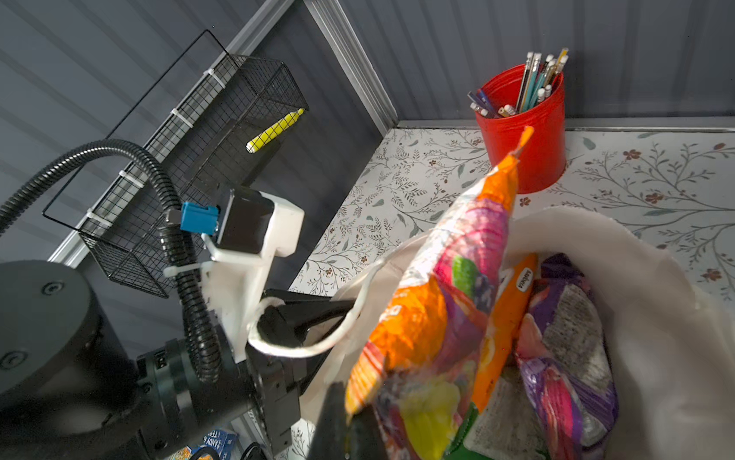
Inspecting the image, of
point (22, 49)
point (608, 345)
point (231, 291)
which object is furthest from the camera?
point (22, 49)

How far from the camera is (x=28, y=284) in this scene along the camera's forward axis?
0.342ft

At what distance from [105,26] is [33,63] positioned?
10.3 cm

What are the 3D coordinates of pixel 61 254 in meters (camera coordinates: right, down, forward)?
(-0.469, 0.035, 0.411)

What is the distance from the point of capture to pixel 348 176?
0.788 m

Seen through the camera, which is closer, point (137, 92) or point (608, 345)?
point (608, 345)

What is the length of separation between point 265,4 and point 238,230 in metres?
0.564

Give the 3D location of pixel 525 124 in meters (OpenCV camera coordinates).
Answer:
(0.207, -0.130, 0.399)

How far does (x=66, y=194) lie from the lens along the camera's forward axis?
15.97 inches

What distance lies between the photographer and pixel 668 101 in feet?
1.505

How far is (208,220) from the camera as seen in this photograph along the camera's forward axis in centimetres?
15.0

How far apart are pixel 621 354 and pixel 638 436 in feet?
0.139

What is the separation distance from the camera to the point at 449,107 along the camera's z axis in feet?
2.269

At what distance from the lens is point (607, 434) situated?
18.6 centimetres

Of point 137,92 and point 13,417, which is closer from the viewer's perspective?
point 13,417

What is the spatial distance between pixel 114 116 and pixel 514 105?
0.621 meters

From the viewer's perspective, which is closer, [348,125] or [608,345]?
[608,345]

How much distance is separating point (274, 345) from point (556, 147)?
1.504 feet

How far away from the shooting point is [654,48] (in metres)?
0.416

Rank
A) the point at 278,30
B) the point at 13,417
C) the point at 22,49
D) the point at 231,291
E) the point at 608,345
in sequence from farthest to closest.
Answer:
the point at 278,30, the point at 22,49, the point at 608,345, the point at 231,291, the point at 13,417

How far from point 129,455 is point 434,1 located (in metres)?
0.650

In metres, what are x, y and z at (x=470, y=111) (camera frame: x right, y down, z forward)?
(0.227, -0.247, 0.668)

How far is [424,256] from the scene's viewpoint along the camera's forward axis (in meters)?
0.117
